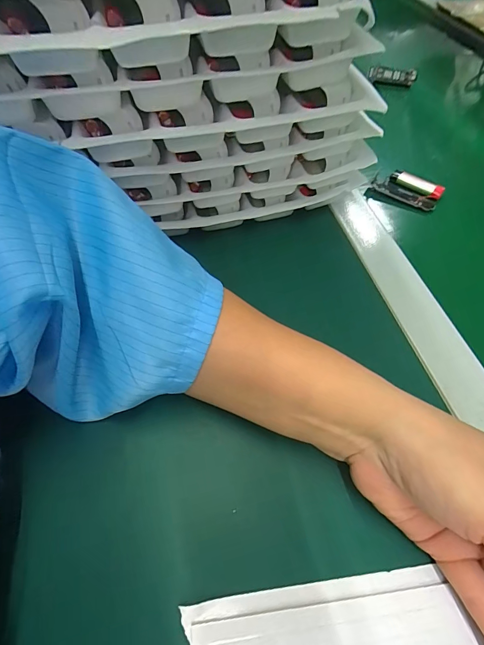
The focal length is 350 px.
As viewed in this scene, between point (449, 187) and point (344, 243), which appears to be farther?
point (449, 187)

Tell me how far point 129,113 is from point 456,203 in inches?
32.09

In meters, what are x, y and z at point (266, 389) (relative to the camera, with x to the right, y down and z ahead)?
(0.013, 0.036, 0.184)

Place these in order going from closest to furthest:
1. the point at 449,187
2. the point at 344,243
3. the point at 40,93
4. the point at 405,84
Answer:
the point at 40,93 → the point at 344,243 → the point at 405,84 → the point at 449,187

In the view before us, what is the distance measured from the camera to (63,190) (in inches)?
7.43

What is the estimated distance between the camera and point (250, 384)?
7.33 inches

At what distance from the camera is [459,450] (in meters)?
0.147

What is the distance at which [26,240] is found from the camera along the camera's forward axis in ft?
0.491

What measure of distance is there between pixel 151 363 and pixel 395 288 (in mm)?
298

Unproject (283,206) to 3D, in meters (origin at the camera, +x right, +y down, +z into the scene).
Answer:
(0.036, -0.102, 0.309)

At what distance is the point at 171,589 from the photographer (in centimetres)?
19.5

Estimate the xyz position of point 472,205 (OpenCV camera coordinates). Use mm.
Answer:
(515, -262, 784)

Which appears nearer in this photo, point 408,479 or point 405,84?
point 408,479

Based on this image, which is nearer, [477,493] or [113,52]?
[477,493]

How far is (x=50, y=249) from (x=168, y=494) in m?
0.159

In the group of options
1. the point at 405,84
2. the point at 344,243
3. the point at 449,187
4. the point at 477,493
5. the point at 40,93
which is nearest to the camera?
the point at 477,493

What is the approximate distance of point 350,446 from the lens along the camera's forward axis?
0.580 feet

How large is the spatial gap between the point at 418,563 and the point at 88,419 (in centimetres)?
20.0

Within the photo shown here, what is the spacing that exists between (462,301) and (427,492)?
901 millimetres

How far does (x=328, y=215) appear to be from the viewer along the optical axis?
329mm

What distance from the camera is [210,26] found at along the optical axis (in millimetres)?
180

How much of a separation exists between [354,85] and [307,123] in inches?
1.72

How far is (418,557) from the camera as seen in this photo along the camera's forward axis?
18.1cm
